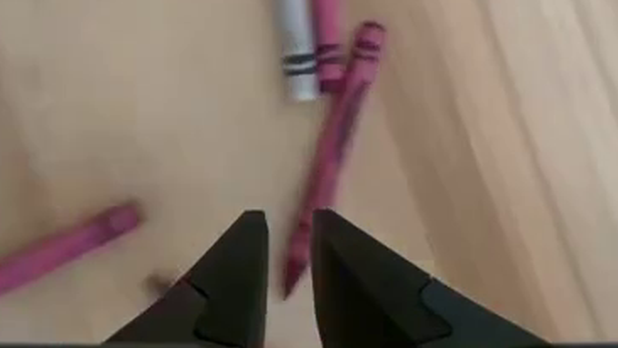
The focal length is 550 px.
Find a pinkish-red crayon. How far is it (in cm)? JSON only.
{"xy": [336, 134], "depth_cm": 17.4}
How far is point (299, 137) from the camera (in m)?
0.18
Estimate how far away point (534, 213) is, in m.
0.19
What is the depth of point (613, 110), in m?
0.20
